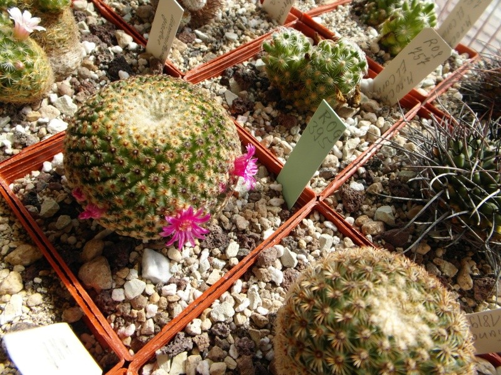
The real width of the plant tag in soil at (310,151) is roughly 1.1 cm.
